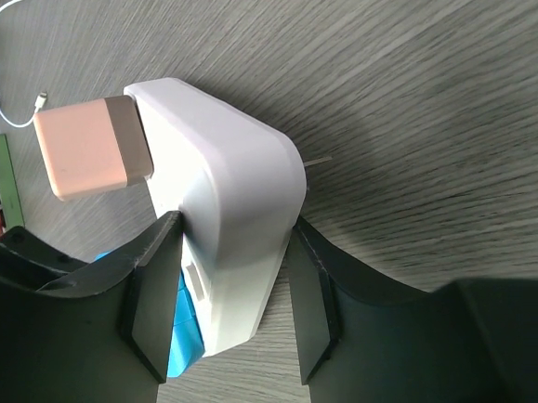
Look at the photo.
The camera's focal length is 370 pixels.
Rotate this image 180 degrees: would the blue plug @ (180, 333) then appear higher than the socket block @ (222, 180)?
Answer:
yes
Wiping the photo from its right edge toward its left edge, which gets reached sooner, the pink plug @ (92, 148) or the blue plug @ (180, 333)?
Answer:
the blue plug
If I'm facing the camera, should I look to my right or left of the socket block @ (222, 180) to find the pink plug @ (92, 148)?
Answer:
right
If the photo were mistakenly rotated 180 degrees and then flipped top-to-bottom, which side of centre would the blue plug @ (180, 333) be on, left or right?
Answer:
right
